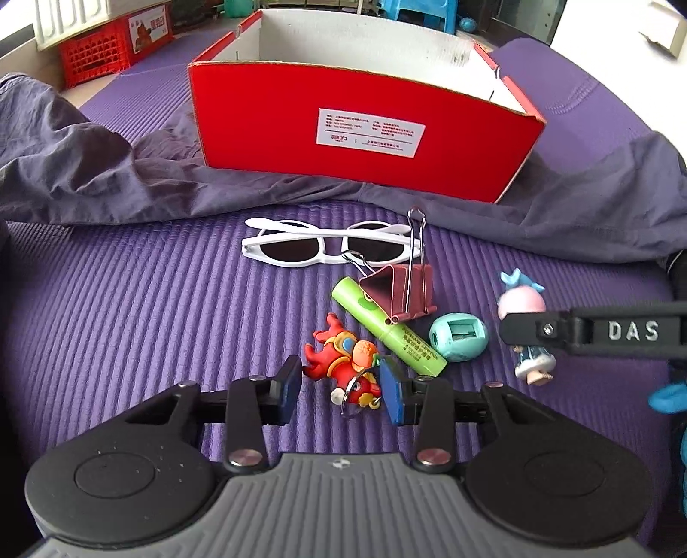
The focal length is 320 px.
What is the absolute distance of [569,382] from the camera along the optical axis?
0.605 feet

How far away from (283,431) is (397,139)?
8.45 inches

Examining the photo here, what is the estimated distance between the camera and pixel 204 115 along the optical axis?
20.8 cm

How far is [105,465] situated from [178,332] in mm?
141

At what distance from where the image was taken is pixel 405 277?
179 mm

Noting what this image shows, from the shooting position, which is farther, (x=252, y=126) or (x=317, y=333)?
(x=252, y=126)

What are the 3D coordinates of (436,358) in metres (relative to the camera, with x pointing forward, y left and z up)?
(0.172, -0.054, -0.042)

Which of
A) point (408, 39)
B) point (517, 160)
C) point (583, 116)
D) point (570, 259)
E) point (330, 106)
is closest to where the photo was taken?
point (330, 106)

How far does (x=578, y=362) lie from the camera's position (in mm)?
194

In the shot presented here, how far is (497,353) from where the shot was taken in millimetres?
194

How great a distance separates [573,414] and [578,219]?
0.584 feet

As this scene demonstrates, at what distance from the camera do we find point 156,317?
0.182m

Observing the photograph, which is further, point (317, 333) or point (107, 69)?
point (107, 69)

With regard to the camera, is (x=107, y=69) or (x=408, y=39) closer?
(x=408, y=39)

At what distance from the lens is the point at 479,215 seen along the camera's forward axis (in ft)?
0.809

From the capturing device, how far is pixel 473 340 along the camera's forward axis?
0.177 meters

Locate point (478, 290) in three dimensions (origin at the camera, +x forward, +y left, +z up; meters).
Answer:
(0.222, -0.102, -0.005)

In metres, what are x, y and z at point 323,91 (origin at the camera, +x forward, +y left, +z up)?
(0.192, 0.012, 0.132)

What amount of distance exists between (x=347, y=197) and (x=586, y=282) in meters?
0.242

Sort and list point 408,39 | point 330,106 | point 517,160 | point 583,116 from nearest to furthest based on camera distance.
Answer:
point 330,106 → point 517,160 → point 408,39 → point 583,116

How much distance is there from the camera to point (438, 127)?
0.212 meters

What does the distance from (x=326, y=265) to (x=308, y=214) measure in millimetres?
53
